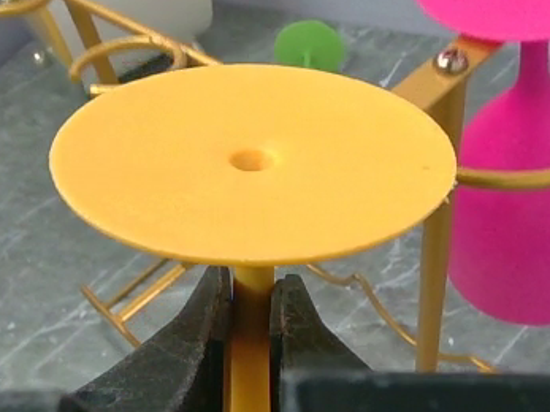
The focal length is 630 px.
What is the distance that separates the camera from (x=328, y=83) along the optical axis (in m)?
0.140

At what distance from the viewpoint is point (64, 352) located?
527 millimetres

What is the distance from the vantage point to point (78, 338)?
53.5 centimetres

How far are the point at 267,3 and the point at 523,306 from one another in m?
0.619

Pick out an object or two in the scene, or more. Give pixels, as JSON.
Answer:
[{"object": "pink wine glass", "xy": [539, 216]}]

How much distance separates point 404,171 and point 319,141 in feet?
0.062

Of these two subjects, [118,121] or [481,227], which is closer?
[118,121]

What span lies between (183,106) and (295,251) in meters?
0.050

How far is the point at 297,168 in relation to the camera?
11.5 cm

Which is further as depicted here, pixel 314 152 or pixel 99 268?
pixel 99 268

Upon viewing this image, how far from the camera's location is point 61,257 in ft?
1.960

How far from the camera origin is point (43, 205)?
648mm

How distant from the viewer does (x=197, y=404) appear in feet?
0.241

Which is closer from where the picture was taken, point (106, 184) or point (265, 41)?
point (106, 184)

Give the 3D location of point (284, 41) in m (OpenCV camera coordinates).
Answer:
(0.010, -0.173, 0.659)

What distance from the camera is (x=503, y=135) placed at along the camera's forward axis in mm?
249

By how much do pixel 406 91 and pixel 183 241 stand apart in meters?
0.090

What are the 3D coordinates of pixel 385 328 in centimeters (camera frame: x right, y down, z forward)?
(8.7, 9.6, 48.7)
